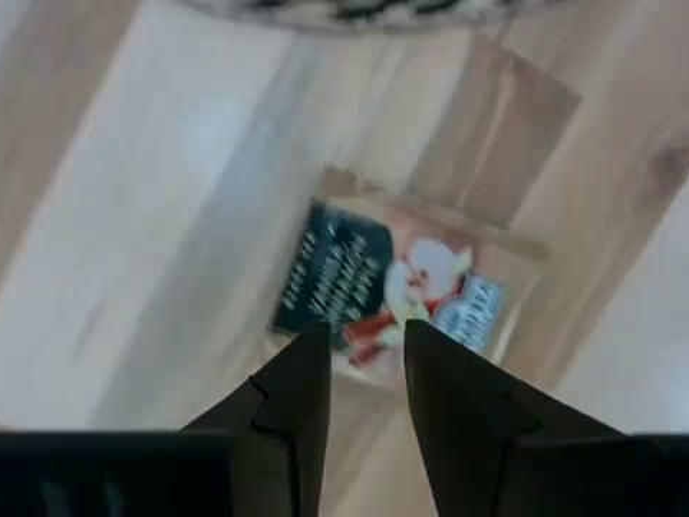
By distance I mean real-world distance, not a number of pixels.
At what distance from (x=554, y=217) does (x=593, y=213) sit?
0.013 metres

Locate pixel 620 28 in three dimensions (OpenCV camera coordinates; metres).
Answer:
(0.086, -0.072, 0.148)

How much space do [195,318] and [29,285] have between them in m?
0.053

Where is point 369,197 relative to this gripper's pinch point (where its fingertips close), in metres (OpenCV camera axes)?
(0.001, -0.039, 0.037)

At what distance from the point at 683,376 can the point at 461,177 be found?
0.106 metres

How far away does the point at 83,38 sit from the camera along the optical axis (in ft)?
0.443

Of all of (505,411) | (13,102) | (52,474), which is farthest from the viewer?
(13,102)

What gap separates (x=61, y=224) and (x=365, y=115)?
100 millimetres

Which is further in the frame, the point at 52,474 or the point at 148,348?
the point at 148,348

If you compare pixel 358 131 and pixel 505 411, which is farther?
pixel 358 131

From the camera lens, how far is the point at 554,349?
15.9 cm

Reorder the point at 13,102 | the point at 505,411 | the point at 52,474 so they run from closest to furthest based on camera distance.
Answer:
the point at 52,474 → the point at 505,411 → the point at 13,102

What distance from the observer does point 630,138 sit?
0.499 feet

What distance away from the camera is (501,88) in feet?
0.483

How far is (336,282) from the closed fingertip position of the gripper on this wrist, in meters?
0.041

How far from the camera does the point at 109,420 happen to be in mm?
149

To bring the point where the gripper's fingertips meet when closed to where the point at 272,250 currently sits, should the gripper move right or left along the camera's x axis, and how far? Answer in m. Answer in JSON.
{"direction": "left", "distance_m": 0.029}

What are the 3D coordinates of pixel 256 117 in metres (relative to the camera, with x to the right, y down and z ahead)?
(-0.027, -0.043, 0.142)

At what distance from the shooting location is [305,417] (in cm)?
6.4

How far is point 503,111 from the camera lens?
148 mm

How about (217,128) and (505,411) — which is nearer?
(505,411)

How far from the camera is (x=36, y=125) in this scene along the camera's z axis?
0.137 m

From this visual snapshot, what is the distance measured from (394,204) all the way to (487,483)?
0.315 feet

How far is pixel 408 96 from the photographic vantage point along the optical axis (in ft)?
0.476

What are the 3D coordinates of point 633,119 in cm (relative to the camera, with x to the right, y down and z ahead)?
(9.3, -4.4, 15.2)

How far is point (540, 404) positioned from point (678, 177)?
129mm

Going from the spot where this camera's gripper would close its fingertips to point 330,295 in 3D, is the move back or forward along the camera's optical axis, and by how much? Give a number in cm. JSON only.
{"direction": "forward", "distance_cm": 3.8}
